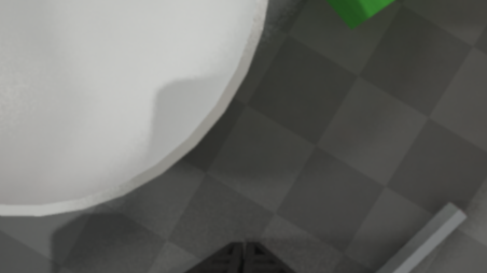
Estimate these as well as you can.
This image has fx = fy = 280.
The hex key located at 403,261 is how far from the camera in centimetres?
11.1 centimeters
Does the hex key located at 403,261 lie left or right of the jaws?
right
